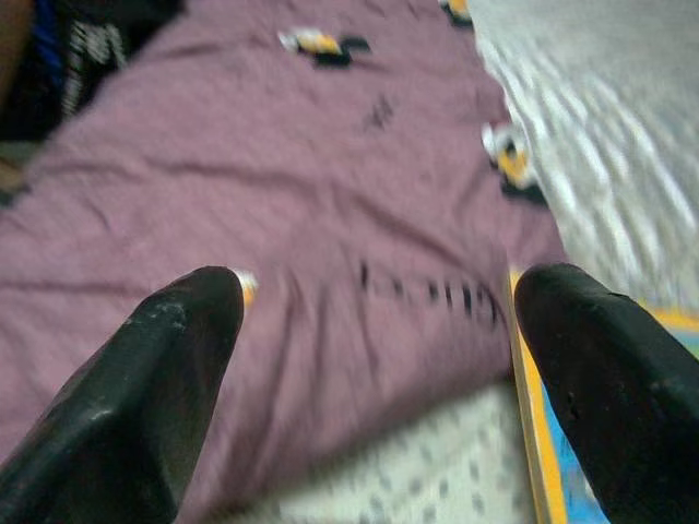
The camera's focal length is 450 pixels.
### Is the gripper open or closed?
It is open

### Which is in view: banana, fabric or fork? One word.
Fabric

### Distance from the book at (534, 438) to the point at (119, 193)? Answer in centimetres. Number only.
35.5

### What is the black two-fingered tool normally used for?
Grasping objects

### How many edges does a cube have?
Twelve edges

